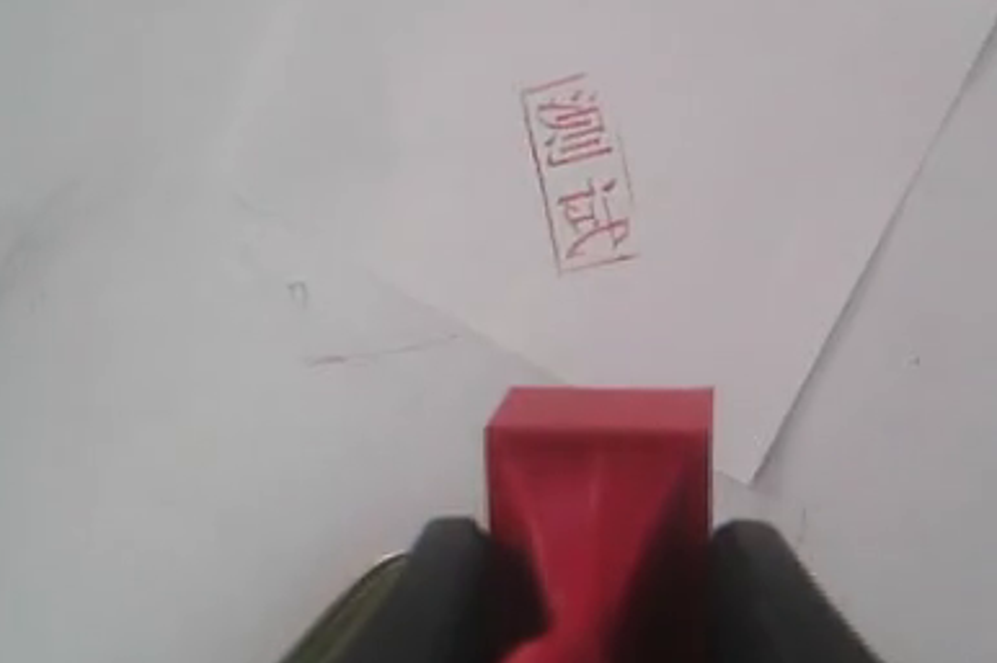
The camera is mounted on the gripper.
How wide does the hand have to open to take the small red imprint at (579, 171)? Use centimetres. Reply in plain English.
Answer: The physical width of the small red imprint at (579, 171) comes out to 2.0 cm.
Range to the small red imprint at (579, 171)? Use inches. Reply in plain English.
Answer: The small red imprint at (579, 171) is at a depth of 10.5 in.
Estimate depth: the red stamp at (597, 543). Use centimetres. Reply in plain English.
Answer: The red stamp at (597, 543) sits 10.8 cm from the camera.
